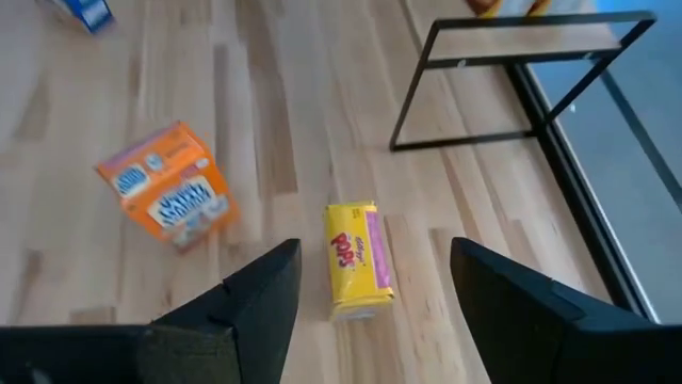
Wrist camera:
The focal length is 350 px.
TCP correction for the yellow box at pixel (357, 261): left 0.00 metres; down 0.07 metres
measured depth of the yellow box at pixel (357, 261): 0.23 metres
